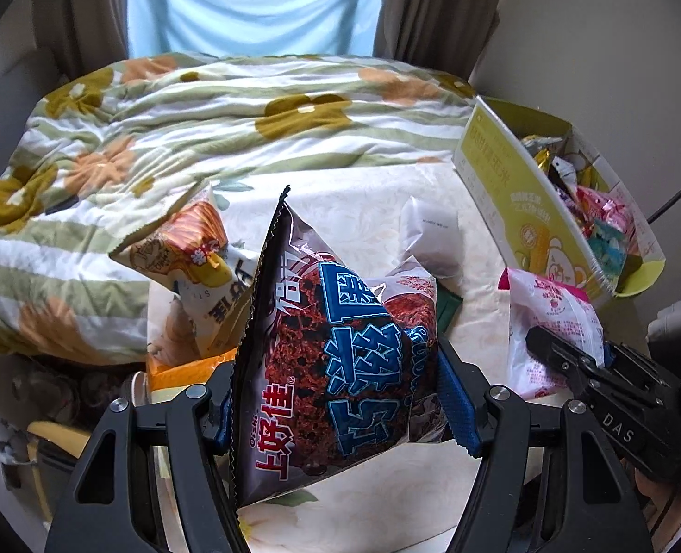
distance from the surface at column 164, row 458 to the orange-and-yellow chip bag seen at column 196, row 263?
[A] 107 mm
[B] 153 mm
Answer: [B] 153 mm
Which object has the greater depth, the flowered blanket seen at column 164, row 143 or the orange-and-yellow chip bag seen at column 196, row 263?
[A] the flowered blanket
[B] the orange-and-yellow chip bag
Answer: [A] the flowered blanket
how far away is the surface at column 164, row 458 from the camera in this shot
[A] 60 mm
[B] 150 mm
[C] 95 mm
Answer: [B] 150 mm
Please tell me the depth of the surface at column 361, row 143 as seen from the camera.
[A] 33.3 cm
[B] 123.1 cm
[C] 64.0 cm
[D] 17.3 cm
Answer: [C] 64.0 cm
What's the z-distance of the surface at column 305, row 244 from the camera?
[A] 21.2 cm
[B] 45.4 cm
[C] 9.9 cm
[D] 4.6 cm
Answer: [C] 9.9 cm
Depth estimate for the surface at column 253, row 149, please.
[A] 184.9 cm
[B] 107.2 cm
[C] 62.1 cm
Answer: [C] 62.1 cm
